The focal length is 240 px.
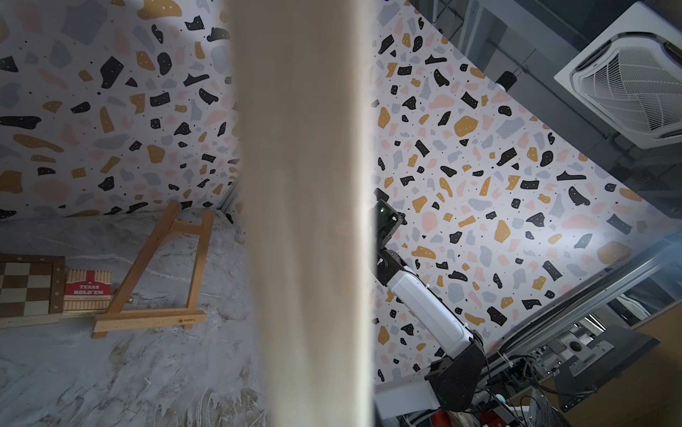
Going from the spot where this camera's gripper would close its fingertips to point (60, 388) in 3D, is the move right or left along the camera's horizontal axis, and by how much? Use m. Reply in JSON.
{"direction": "left", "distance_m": 0.431}

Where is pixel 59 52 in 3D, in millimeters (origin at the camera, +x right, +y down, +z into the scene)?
(-443, -254, 383)

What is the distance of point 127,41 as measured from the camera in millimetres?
432

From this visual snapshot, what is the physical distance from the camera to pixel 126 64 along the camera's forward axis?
454 millimetres

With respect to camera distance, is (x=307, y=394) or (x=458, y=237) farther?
(x=458, y=237)

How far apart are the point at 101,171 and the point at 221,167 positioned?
32.6 cm

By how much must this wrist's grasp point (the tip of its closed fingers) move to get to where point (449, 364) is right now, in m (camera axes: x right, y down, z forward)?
(0.210, 0.197, 0.351)

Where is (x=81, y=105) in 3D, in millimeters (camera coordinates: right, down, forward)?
(-478, -206, 447)

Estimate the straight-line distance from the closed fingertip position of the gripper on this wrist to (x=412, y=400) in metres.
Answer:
0.505

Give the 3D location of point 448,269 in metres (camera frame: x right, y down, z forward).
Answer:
(0.358, 0.141, 0.766)

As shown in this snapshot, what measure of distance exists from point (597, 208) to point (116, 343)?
3.784ft

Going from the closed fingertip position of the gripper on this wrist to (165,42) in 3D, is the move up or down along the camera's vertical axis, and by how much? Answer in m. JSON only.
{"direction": "up", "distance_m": 0.383}

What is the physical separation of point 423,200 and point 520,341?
0.464 meters

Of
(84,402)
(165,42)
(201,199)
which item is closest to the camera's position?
(84,402)

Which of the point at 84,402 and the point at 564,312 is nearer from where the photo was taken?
the point at 84,402

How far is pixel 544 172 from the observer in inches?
26.27

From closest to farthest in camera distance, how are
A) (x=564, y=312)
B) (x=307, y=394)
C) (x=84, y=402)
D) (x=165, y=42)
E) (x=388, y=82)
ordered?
1. (x=307, y=394)
2. (x=84, y=402)
3. (x=165, y=42)
4. (x=564, y=312)
5. (x=388, y=82)

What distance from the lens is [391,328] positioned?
2.730ft

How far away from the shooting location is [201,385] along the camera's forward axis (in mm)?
503

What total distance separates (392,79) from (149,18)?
627mm

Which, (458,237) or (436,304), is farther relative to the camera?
(458,237)

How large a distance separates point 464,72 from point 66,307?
3.491ft

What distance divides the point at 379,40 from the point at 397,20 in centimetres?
7.1

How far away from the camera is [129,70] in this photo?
18.26 inches

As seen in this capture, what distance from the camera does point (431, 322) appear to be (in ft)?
1.569

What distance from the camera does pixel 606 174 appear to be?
626 mm

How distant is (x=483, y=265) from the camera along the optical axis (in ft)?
2.406
